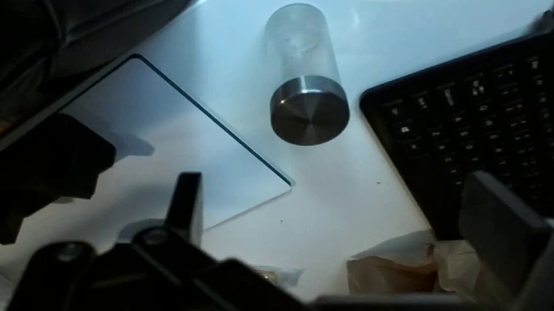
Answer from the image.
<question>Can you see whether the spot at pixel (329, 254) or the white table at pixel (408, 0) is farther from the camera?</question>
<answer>Depth comparison of the spot at pixel (329, 254) and the white table at pixel (408, 0): the farther is the spot at pixel (329, 254).</answer>
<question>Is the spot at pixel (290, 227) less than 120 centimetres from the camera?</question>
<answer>Yes.</answer>
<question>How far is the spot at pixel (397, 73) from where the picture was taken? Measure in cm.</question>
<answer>From where the picture was taken, the spot at pixel (397, 73) is about 36 centimetres away.</answer>
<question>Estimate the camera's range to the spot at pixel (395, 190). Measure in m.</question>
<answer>In this image, the depth of the spot at pixel (395, 190) is roughly 0.47 metres.</answer>
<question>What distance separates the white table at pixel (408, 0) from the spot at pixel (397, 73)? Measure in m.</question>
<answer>The white table at pixel (408, 0) and the spot at pixel (397, 73) sit about 0.06 metres from each other.</answer>
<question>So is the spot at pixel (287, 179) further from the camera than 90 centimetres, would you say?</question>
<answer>No.</answer>
